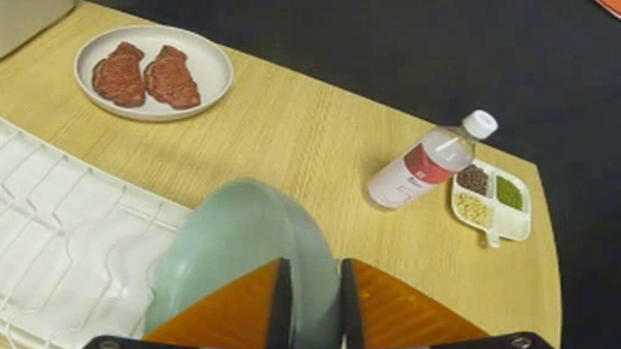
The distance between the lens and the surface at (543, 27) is 45.5 cm.
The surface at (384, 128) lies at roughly 55.6 cm from the camera.
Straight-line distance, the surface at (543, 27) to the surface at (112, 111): 58.0 cm.
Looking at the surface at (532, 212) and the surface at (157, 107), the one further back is the surface at (532, 212).
